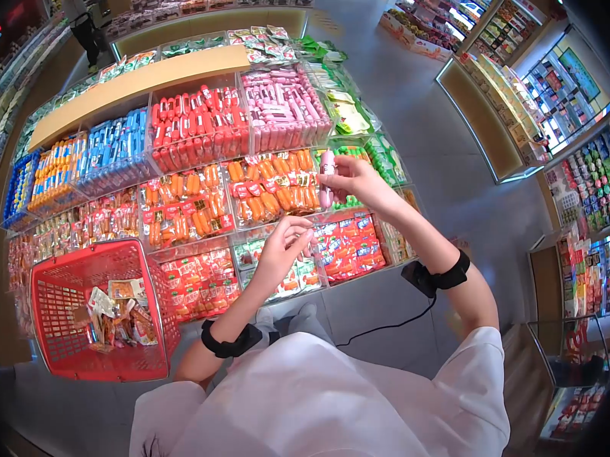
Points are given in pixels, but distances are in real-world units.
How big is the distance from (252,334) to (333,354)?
159 mm

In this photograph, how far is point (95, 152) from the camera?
462 mm

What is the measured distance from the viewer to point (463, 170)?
6.515 feet

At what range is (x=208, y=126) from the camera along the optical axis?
0.522m

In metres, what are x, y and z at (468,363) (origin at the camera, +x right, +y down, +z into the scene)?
(0.210, 0.167, 0.204)

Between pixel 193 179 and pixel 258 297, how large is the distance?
445mm

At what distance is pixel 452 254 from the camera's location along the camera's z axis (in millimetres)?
271

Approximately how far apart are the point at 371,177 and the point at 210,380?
40.2cm

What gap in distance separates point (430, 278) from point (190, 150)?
597mm

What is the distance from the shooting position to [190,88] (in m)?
0.557

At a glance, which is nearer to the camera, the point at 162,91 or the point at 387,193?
the point at 387,193

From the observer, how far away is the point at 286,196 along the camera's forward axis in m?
0.650

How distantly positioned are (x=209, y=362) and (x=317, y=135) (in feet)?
2.021

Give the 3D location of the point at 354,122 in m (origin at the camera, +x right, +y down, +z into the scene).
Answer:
(0.184, -0.382, 0.779)

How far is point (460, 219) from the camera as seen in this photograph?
1.916m

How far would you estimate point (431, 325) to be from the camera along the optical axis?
0.844m

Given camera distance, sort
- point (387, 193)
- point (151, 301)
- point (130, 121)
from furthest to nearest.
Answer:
point (130, 121) > point (151, 301) > point (387, 193)

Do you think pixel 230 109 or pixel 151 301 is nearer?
pixel 151 301

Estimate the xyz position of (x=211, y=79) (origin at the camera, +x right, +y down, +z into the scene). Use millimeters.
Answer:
(-283, -471, 585)

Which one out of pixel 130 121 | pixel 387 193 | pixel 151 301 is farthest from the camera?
pixel 130 121

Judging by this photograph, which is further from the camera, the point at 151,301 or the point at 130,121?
the point at 130,121

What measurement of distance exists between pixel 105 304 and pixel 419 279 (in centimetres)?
89.4

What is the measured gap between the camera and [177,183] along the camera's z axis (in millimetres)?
582
